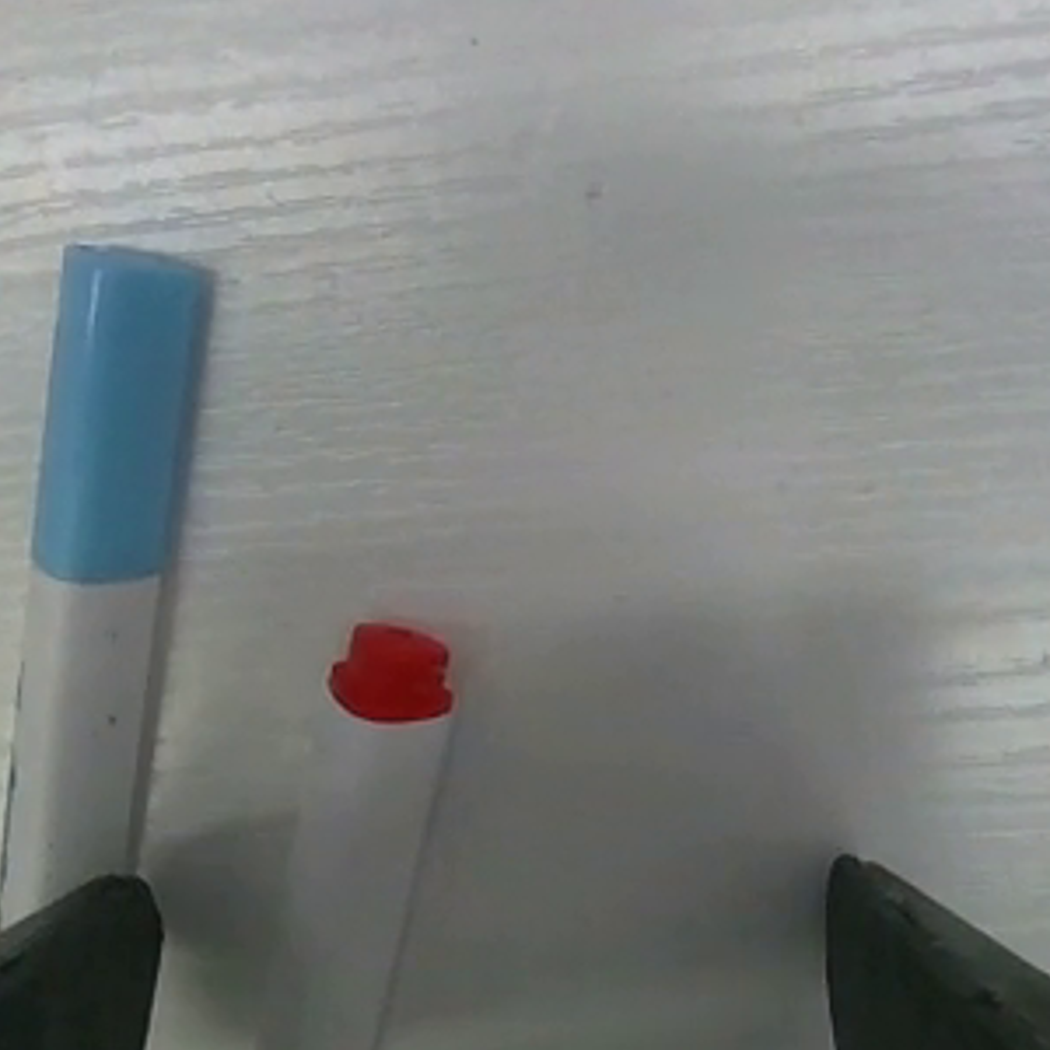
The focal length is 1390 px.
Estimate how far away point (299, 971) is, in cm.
15.3
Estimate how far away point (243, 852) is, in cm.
15.0
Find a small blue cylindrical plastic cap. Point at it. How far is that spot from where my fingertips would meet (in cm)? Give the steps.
Where the fingertips would meet: at (486, 905), depth ≈ 14.9 cm
Small blue cylindrical plastic cap: at (134, 306), depth ≈ 12.6 cm
Forward = object depth − fingertip depth = 12.6 − 14.9 = -2.3 cm
Right of the fingertips ≈ -3.2 cm
Down from the fingertips ≈ -5.8 cm
Distance = √(forward² + right² + down²) = √((-2.3)² + (-3.2)² + (-5.8)²) = 7.0 cm
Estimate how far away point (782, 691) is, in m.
0.141
